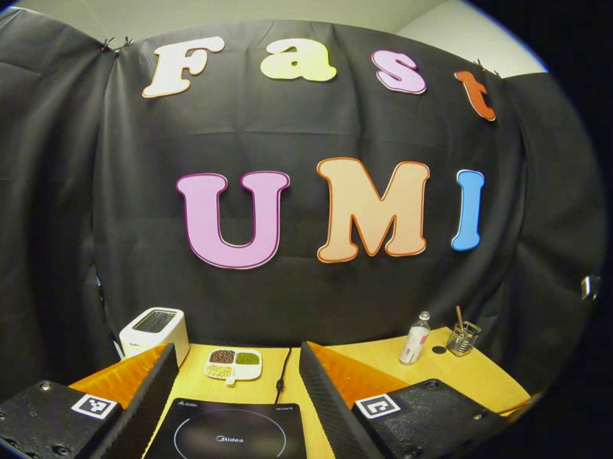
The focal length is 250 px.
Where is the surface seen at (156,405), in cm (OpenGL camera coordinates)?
(-6.3, -9.8, -7.3)

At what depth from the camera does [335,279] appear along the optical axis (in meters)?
0.674

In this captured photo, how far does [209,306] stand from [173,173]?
455 millimetres

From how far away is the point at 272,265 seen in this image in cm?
65.0

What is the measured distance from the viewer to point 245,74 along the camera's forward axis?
0.584 metres

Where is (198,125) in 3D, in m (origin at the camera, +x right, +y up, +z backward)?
(-0.284, 0.340, -0.589)

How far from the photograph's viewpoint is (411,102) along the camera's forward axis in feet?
2.078

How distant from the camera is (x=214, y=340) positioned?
0.661 meters

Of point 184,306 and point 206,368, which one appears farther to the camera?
point 184,306

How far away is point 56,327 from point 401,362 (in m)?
1.067

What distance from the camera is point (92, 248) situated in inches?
22.82

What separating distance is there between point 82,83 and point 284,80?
27.34 inches

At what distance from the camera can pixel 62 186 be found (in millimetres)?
449

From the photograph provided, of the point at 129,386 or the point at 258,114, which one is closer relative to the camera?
the point at 129,386

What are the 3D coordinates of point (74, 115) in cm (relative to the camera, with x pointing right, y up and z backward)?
(-68.9, 43.7, -43.6)

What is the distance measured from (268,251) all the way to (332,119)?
1.463 feet

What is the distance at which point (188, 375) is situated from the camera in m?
0.489

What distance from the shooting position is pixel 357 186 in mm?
629

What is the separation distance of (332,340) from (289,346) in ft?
0.446

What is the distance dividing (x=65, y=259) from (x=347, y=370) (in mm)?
818
